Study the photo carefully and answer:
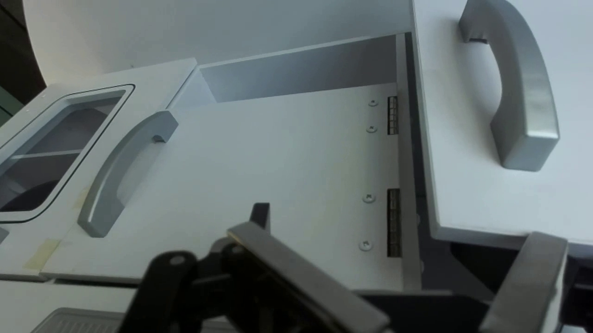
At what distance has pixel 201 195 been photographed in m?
0.266

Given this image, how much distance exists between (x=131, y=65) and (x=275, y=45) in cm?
24.7

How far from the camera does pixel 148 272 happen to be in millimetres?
95

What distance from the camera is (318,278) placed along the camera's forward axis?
8.9 centimetres

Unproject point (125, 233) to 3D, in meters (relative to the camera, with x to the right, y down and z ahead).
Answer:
(-0.132, 0.050, 0.262)

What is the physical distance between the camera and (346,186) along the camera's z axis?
0.759 feet

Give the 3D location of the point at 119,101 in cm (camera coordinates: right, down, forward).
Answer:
(-22.5, -8.6, 43.1)

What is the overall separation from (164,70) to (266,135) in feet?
0.829

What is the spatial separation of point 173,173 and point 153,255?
0.079 metres

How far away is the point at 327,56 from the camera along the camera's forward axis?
1.291 feet

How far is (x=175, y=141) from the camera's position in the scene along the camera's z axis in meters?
0.322

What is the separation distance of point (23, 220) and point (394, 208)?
1.071ft

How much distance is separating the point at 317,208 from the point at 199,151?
0.438 ft

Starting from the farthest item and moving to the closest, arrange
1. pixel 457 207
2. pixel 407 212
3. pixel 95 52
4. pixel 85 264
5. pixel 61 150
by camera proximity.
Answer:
1. pixel 95 52
2. pixel 61 150
3. pixel 85 264
4. pixel 407 212
5. pixel 457 207

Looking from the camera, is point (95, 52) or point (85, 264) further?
point (95, 52)

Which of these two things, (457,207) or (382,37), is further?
(382,37)

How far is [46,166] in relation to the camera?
390 millimetres

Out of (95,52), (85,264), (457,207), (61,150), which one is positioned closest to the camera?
(457,207)

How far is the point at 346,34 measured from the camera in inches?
17.29

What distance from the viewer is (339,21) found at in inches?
16.94

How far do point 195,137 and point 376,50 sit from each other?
0.215 metres

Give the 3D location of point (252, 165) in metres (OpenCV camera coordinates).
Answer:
(-0.036, -0.002, 0.271)

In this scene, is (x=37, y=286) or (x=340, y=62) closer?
(x=37, y=286)
